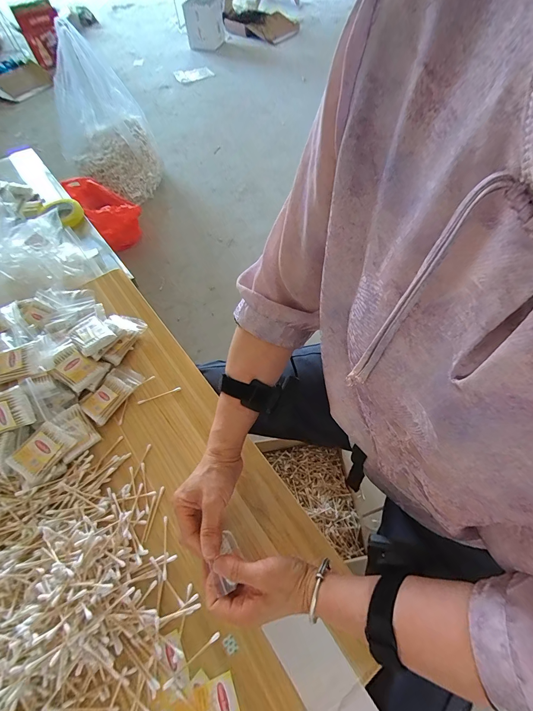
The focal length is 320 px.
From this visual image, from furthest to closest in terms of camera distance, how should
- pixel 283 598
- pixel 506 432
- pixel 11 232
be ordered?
pixel 11 232 > pixel 283 598 > pixel 506 432

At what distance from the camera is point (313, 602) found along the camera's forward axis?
0.322m

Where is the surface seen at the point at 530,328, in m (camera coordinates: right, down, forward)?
(0.116, -0.012, 0.141)

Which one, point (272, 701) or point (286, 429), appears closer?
point (272, 701)

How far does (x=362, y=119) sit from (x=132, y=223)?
4.417ft

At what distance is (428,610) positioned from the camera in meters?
0.270

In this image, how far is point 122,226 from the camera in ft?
4.269

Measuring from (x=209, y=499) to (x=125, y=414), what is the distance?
235 mm

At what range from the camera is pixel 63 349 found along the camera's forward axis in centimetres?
51.9

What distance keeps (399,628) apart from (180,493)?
248 mm

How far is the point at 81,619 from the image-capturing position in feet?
1.133

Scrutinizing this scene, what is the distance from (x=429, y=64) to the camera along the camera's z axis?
0.527ft

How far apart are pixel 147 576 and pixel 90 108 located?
171.5 cm

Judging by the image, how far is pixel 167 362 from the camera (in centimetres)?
57.6

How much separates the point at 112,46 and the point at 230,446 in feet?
9.022

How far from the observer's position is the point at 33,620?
0.342 meters

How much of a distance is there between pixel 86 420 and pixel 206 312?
0.792 m

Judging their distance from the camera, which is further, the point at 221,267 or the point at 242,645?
the point at 221,267

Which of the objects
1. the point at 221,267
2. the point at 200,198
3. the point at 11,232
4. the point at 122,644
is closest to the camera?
the point at 122,644

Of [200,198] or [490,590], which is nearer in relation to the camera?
[490,590]

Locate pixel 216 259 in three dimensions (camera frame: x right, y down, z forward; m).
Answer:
(-0.214, -0.409, 1.368)

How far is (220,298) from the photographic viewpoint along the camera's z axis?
1276 millimetres

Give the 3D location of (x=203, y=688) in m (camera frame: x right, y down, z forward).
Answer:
(-0.069, 0.363, 0.351)
